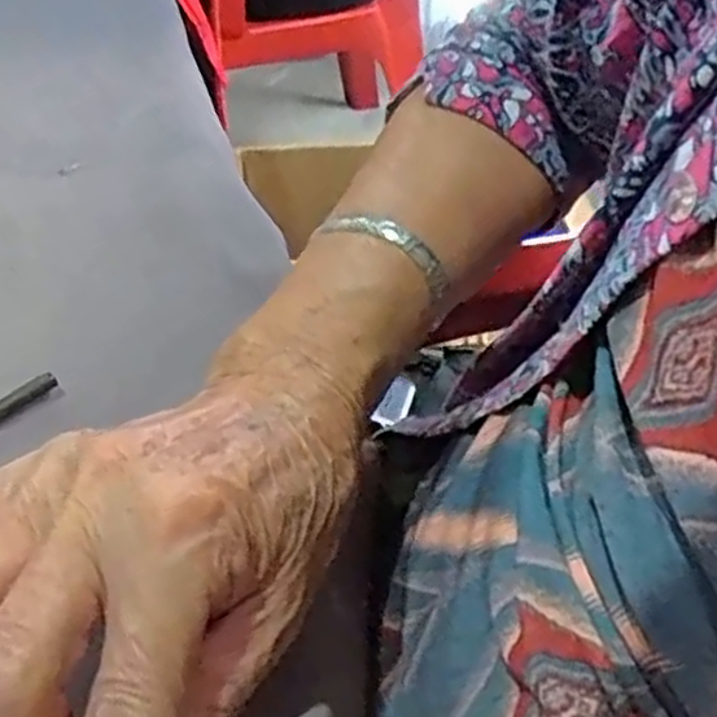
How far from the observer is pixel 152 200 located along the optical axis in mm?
412

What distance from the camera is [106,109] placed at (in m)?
0.45

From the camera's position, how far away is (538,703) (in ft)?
0.75

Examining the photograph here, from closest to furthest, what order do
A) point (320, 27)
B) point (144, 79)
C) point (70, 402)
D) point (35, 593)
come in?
1. point (35, 593)
2. point (70, 402)
3. point (144, 79)
4. point (320, 27)

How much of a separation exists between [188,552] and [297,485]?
40 millimetres

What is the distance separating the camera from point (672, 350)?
21.8 centimetres

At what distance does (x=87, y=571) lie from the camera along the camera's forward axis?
192 mm

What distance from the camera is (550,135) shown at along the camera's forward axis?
33.5cm

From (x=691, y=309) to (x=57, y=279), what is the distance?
26.2 centimetres

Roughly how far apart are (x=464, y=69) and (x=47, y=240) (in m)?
0.20

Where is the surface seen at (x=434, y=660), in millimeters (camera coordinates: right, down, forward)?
(23, 92, 275)

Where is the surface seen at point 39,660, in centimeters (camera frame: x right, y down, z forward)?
(-6.6, 6.2, 18.1)

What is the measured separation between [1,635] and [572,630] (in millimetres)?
140

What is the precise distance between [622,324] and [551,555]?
66 mm

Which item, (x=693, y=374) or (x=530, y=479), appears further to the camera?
(x=530, y=479)

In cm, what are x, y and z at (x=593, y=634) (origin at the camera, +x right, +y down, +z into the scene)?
(6.0, 7.0, 23.2)

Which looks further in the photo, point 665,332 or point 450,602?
point 450,602

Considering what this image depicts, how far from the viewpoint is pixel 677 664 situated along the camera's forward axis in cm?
20.9

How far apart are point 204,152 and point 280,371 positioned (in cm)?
21.5

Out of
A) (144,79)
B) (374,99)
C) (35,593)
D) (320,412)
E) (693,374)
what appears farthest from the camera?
(374,99)

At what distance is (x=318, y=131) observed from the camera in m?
1.51

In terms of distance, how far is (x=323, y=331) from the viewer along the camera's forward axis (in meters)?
0.27

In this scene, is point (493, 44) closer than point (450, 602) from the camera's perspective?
No
